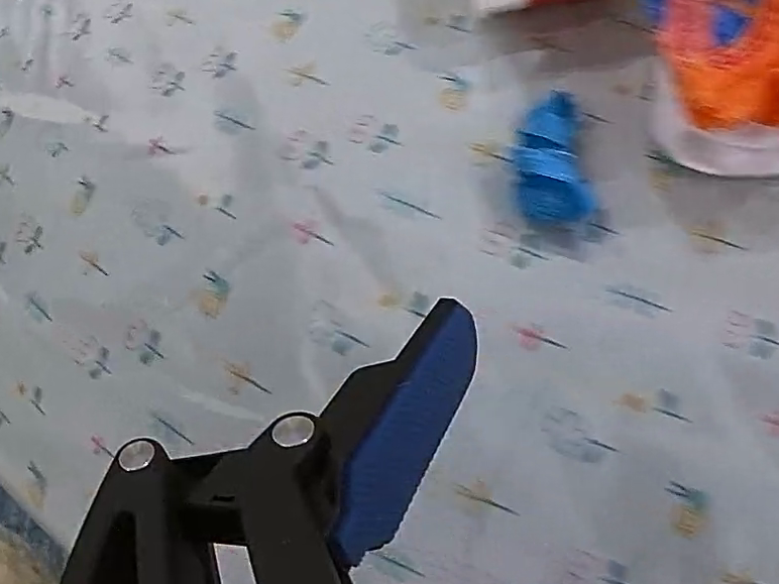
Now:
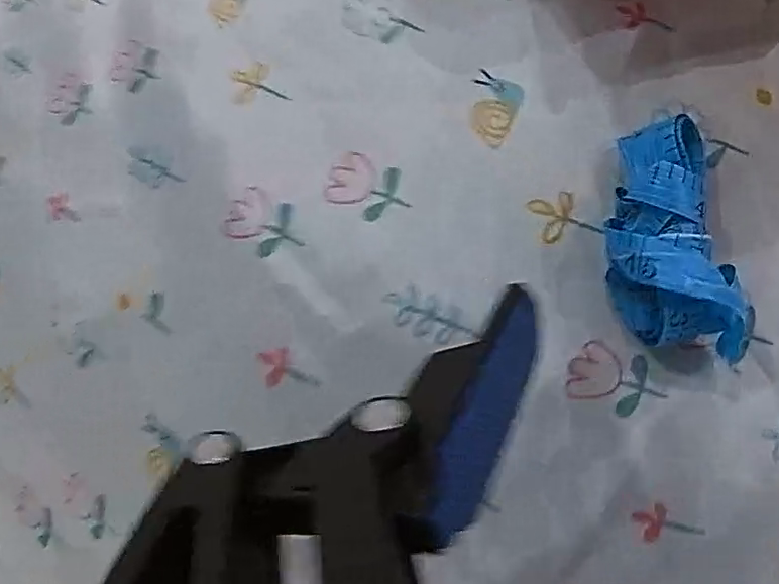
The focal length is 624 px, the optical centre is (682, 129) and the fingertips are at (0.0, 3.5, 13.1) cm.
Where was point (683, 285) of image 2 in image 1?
[550, 175]
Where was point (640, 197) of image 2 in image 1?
[531, 131]
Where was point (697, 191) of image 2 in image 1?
[567, 131]
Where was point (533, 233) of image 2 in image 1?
[470, 161]
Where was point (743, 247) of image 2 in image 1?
[601, 177]
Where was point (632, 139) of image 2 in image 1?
[534, 108]
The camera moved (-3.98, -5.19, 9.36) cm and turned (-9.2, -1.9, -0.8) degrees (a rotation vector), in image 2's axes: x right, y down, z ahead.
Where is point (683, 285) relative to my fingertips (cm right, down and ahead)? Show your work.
Same point in image 1: (550, 175)
Lens distortion: small
Corrected for the turn = (550, 175) rotated by (9.2, 1.9, 0.8) degrees = (571, 73)
Parallax in y = 73 - 285 = -212 px
Pixels from centre = 73 - 129 = -56 px
Depth = (focal length * move down - pixels from centre * move ahead) / parallax = (624 * (-5.19) - (-56) * 9.36) / (-212) = (-3238.56 - (-524.16)) / (-212) = -2714.4 / (-212) = 12.8 cm
Right of the camera = (x - centre x) * depth / focal length = (683 - 682) * 12.8 / 624 = 0.0 cm
Down from the camera = (y - centre y) * depth / focal length = (285 - 129) * 12.8 / 624 = 3.2 cm
From the fingertips = (right, down, depth) - fingertips = (0.0, 3.2, 12.8) - (0.0, 3.5, 13.1) = (0.0, -0.3, -0.3) cm
Between the fingers? yes
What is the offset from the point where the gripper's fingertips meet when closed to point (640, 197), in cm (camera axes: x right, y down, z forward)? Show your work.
Same point in image 1: (531, 131)
Lens distortion: small
Corrected for the turn = (531, 131) rotated by (9.2, 1.9, 0.8) degrees = (552, 28)
Parallax in y = 28 - 197 = -169 px
Pixels from centre = 28 - 129 = -101 px
Depth = (focal length * move down - pixels from centre * move ahead) / parallax = (624 * (-5.19) - (-101) * 9.36) / (-169) = (-3238.56 - (-945.36)) / (-169) = -2293.2 / (-169) = 13.6 cm
Right of the camera = (x - centre x) * depth / focal length = (640 - 682) * 13.6 / 624 = -0.9 cm
Down from the camera = (y - centre y) * depth / focal length = (197 - 129) * 13.6 / 624 = 1.5 cm
From the fingertips = (right, down, depth) - fingertips = (-0.9, 1.5, 13.6) - (0.0, 3.5, 13.1) = (-0.9, -2.0, 0.5) cm
Between the fingers? maybe
